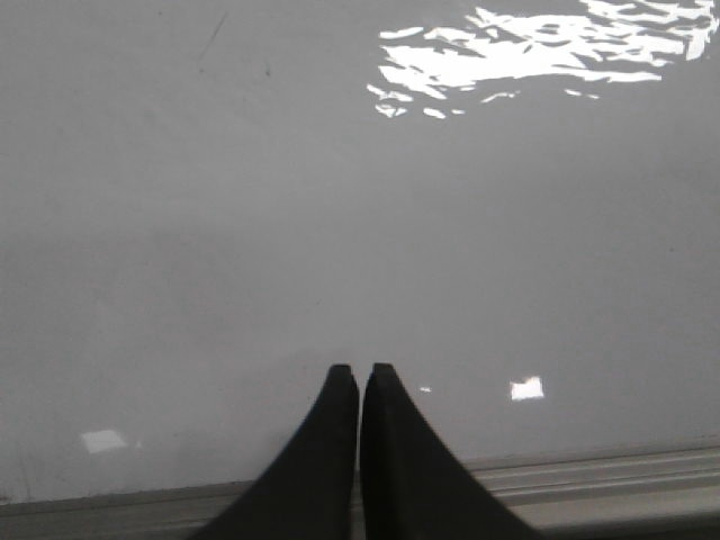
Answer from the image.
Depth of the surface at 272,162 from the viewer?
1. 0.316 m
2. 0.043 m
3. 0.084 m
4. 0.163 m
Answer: 4
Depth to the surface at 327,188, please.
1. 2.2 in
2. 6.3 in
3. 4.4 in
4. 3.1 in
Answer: 2
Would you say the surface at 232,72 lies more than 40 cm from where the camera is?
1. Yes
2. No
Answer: 2
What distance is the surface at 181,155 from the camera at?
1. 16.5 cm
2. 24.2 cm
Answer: 1
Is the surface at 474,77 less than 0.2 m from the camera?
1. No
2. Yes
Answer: 2
